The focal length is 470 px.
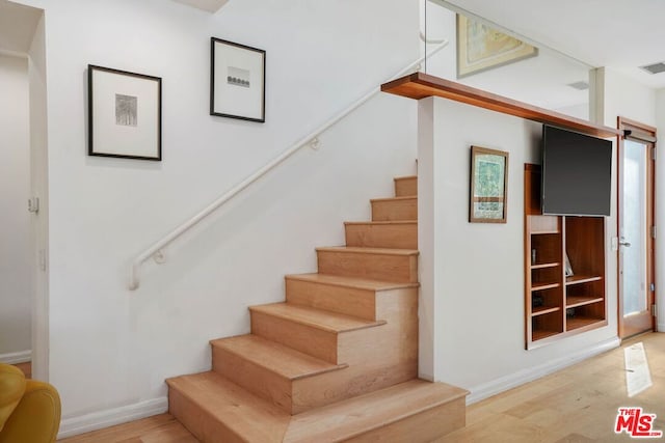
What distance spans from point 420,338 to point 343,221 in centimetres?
126

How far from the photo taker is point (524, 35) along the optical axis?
3.65 metres

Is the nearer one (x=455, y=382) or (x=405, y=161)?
(x=455, y=382)

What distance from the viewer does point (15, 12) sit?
8.18 ft

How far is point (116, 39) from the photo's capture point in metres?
2.68

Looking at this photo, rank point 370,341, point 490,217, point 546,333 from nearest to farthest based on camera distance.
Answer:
point 370,341, point 490,217, point 546,333

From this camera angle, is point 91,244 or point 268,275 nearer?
point 91,244

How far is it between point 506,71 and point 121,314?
452cm

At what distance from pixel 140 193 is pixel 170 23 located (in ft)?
3.45

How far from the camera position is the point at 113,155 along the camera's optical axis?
2.67 meters

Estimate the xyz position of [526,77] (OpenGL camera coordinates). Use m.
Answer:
(2.18, 1.63, -5.33)

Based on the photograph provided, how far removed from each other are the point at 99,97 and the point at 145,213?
2.27 feet

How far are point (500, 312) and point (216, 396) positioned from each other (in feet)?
6.28

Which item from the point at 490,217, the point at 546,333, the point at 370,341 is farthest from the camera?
the point at 546,333

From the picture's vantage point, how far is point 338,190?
3.76 m

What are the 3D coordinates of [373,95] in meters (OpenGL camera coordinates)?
(0.34, 1.05, -3.95)

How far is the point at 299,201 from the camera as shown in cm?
351

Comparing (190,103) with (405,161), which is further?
(405,161)

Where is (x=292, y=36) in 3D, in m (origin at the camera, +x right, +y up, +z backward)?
(-0.29, 1.36, -3.48)

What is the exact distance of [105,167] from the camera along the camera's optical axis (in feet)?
8.73

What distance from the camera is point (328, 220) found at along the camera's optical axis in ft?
12.1

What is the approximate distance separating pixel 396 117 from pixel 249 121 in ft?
4.98

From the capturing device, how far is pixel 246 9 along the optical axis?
3.22m
